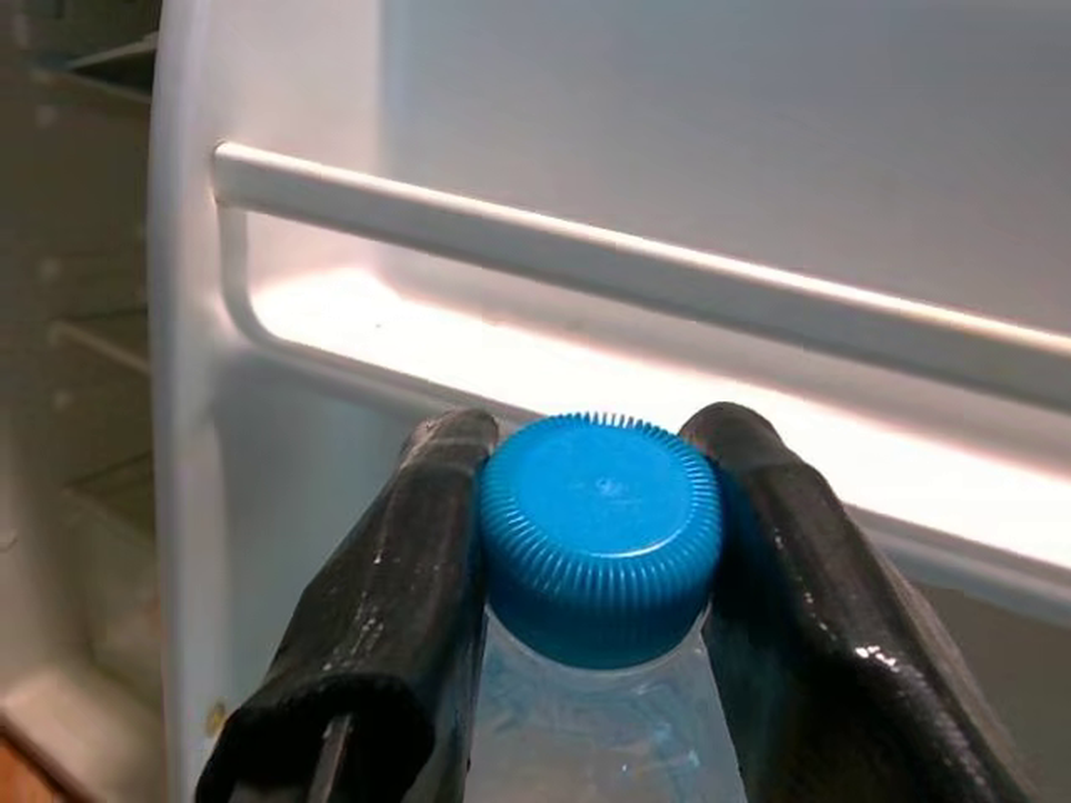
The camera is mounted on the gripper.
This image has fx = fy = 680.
The door shelf sits 152 millimetres from the camera.
The width of the blue cap is 26 millimetres.
